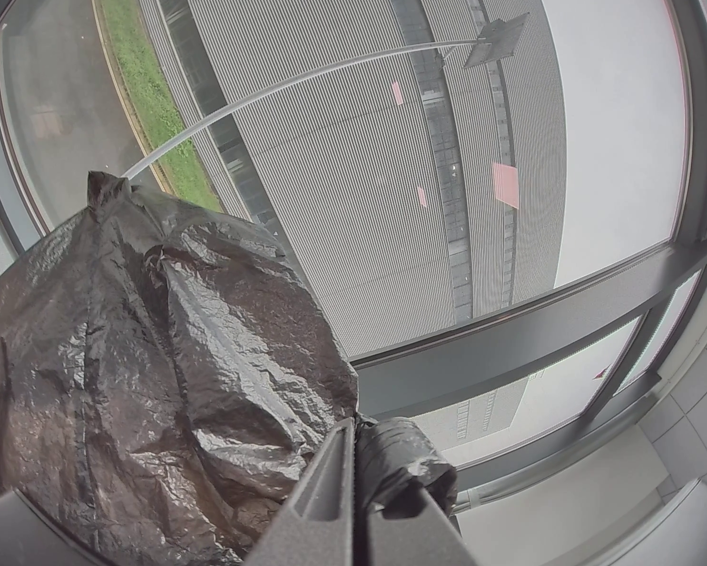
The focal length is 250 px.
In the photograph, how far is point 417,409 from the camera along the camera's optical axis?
499 mm

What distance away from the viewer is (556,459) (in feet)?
4.390

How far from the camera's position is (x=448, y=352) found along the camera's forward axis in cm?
57.2

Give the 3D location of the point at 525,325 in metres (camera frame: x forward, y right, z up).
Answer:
(0.562, 0.454, -0.108)

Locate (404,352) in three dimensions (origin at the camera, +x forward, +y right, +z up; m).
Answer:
(0.607, 0.131, -0.177)

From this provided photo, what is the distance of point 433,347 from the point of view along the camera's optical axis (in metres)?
0.597

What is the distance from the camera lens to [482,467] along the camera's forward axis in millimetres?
1353

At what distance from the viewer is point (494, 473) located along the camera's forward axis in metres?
1.335

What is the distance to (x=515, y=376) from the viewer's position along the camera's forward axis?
0.489 m

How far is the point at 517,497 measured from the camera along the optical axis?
1.360 metres

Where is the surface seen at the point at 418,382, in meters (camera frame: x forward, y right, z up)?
(0.532, 0.152, -0.228)

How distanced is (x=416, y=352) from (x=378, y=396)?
5.90 inches

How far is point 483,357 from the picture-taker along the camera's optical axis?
0.530 meters
